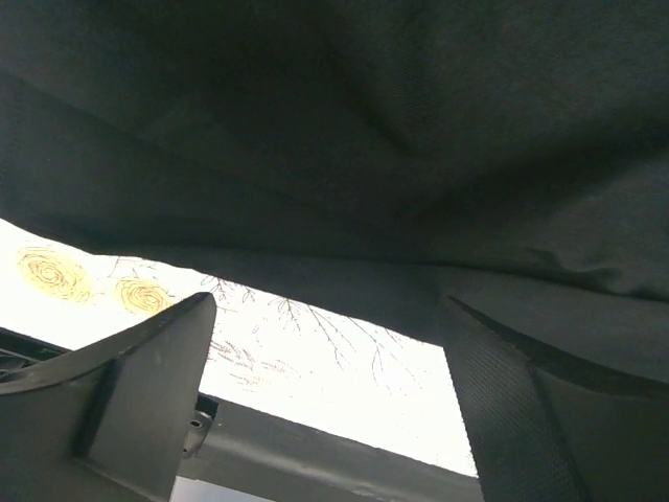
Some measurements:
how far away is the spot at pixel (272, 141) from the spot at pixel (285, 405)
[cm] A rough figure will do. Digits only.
16
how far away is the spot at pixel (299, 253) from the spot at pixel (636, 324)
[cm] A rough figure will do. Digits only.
14
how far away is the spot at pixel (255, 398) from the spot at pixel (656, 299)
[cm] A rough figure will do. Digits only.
19
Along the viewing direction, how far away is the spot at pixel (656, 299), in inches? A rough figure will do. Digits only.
6
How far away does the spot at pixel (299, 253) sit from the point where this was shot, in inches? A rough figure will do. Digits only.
6
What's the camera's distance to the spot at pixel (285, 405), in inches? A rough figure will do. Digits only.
9
